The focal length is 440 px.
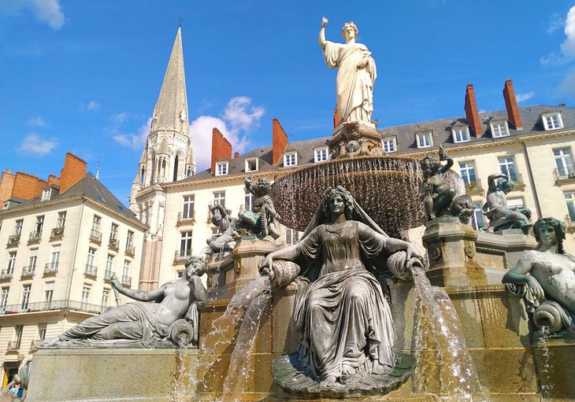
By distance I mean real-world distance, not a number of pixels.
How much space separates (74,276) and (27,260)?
6334 mm

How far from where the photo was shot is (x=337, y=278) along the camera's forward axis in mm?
5551

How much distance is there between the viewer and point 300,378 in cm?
488

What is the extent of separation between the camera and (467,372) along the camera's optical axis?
5.20 metres

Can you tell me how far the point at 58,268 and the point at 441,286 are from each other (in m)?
39.8

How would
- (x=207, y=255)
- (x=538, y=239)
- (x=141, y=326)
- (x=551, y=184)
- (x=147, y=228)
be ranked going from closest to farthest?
(x=538, y=239) → (x=141, y=326) → (x=207, y=255) → (x=551, y=184) → (x=147, y=228)

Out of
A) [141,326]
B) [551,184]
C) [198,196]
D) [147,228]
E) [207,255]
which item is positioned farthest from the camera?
[147,228]

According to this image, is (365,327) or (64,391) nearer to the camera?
(365,327)

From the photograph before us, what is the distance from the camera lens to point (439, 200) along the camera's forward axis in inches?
296

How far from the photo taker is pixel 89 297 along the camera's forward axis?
39.7m

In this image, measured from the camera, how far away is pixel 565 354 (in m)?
4.93

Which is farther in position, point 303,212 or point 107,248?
point 107,248

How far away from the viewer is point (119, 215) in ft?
148

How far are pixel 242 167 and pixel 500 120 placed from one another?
2320 centimetres

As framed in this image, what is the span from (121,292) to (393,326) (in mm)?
4835

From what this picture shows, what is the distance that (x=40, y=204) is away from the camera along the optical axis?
140 ft

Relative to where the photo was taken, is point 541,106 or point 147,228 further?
point 147,228

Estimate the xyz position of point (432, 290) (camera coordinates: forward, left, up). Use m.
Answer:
(5.58, -1.83, -1.13)

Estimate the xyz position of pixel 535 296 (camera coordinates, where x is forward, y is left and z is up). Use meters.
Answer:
(5.32, -2.97, -1.15)

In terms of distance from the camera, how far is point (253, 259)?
7.83m

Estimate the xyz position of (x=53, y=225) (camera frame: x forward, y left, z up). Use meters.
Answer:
(41.59, 21.98, -2.29)

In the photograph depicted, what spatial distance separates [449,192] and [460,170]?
29859 mm

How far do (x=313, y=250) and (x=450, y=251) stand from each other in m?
2.30
